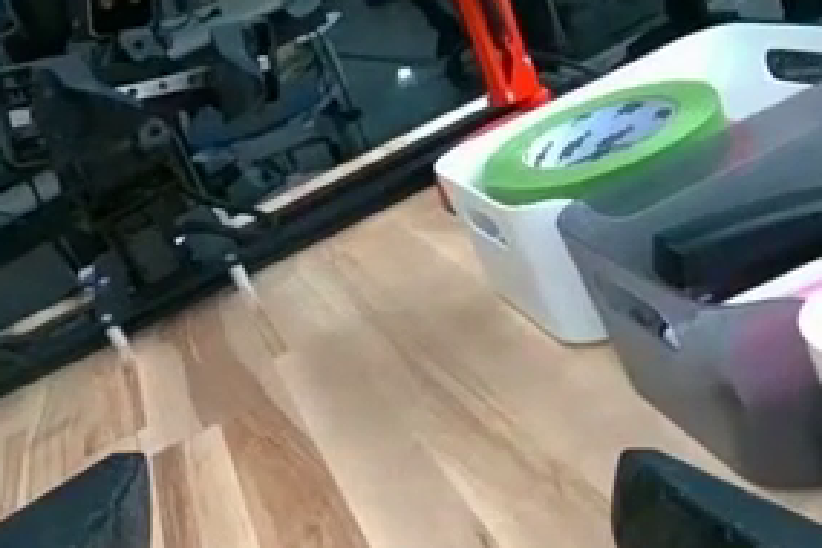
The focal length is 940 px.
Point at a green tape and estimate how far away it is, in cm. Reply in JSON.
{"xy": [615, 134], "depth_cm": 47.1}
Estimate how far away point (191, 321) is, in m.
0.72
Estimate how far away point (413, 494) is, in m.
0.41
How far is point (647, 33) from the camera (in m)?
3.82
